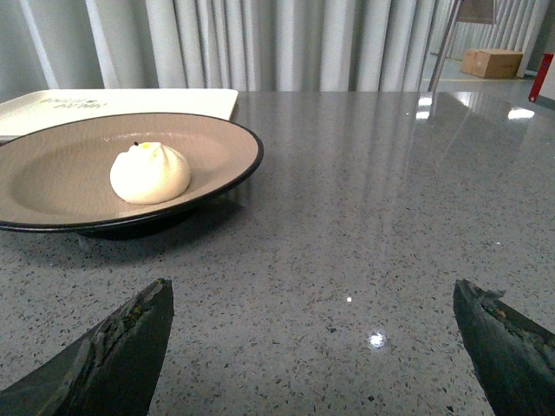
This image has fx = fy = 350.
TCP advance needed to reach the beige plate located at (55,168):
20.3cm
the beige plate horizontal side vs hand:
left
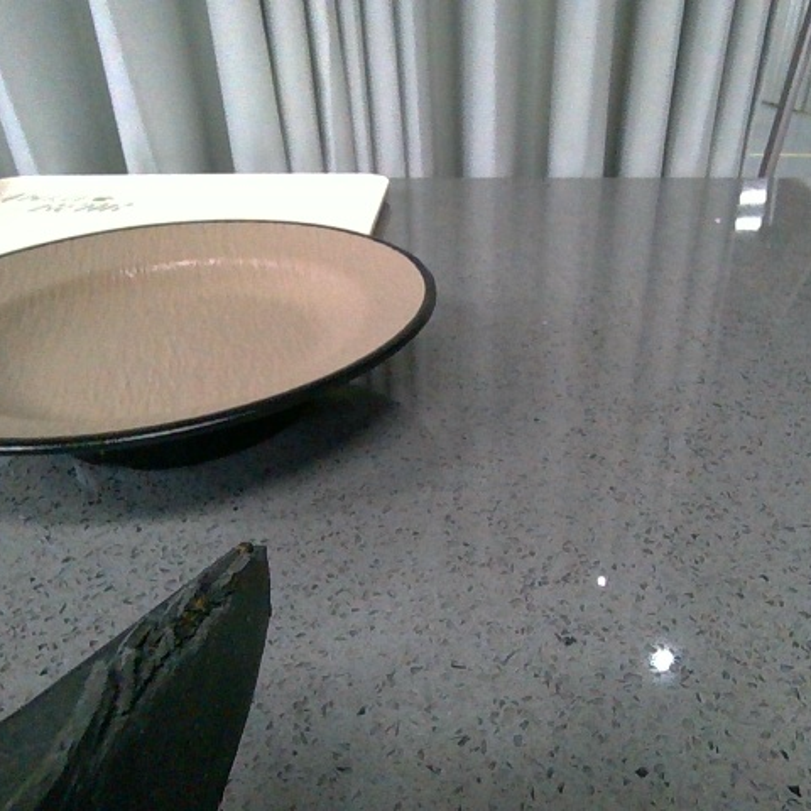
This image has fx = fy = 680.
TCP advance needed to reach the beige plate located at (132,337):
21.6cm
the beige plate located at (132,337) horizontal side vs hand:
left
